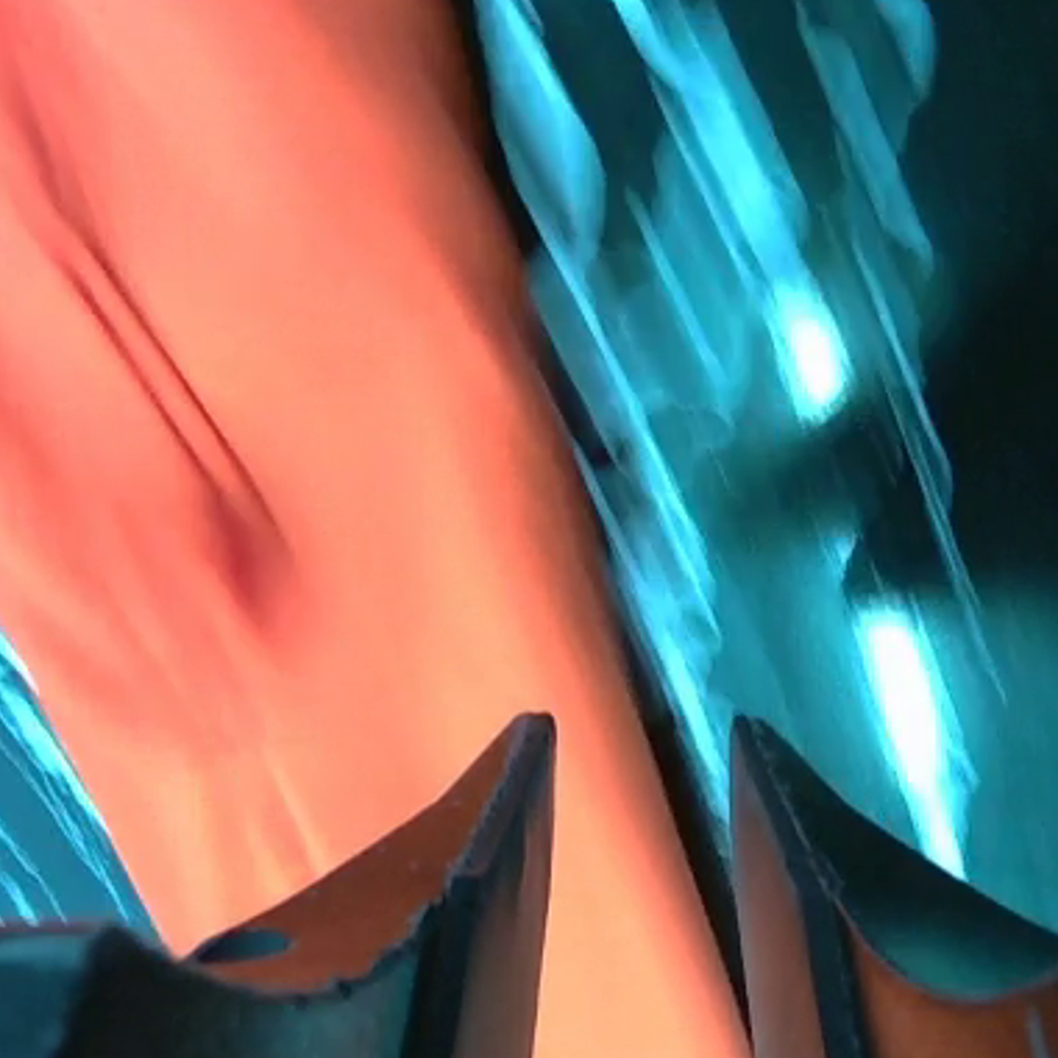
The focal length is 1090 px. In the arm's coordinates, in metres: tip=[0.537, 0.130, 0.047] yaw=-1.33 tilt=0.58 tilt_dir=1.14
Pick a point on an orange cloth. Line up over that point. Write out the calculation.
Orange cloth: at (143, 263)
Spot straight below the gripper: (732, 625)
Offset right in the image ≈ -0.082 m
Offset up in the image ≈ 0.055 m
Image right, in the arm's axes = (cos(yaw), sin(yaw)) = (cos(-1.33), sin(-1.33)) = (0.238, -0.971)
Image up, in the arm's axes = (-sin(yaw), cos(yaw)) = (0.971, 0.238)
Move = offset right × image right + offset up × image up = -0.082 × (0.238, -0.971) + 0.055 × (0.971, 0.238) = (0.034, 0.093) m
Target = tip + move = (0.537, 0.130) + (0.034, 0.093) = (0.571, 0.223) m
Distance to move = √(0.034² + 0.093²) = 0.099 m
Already lined up (within 0.02 m)? 0.099 ≥ 0.02, so no
